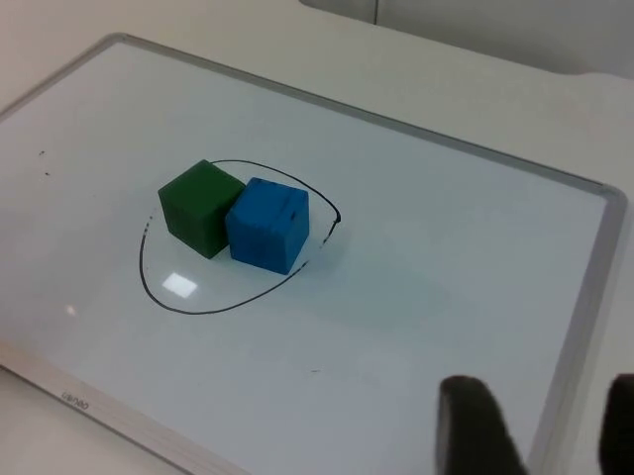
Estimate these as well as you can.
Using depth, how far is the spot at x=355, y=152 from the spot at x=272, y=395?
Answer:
It's about 26.2 centimetres.
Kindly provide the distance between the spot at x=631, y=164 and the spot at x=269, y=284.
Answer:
Roughly 35.6 centimetres.
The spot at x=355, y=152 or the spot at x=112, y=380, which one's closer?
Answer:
Should be the spot at x=112, y=380.
